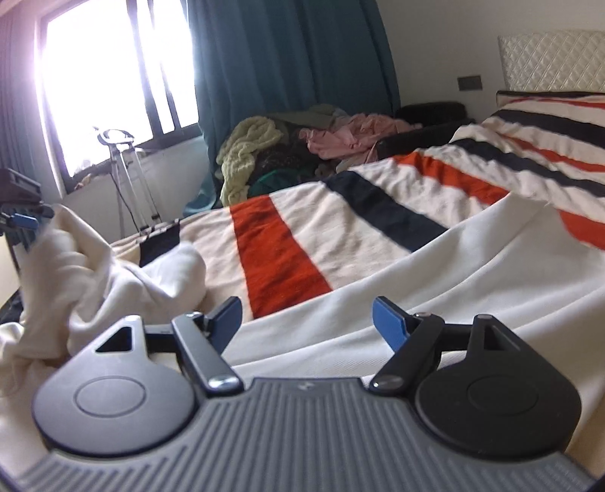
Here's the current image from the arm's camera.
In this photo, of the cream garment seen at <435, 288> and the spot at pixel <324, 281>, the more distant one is the spot at pixel <324, 281>.
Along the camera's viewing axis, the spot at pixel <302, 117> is 148.2 cm out.
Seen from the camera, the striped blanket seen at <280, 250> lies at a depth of 41.9 cm.
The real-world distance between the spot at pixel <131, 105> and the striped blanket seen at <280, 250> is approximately 176.3 cm.
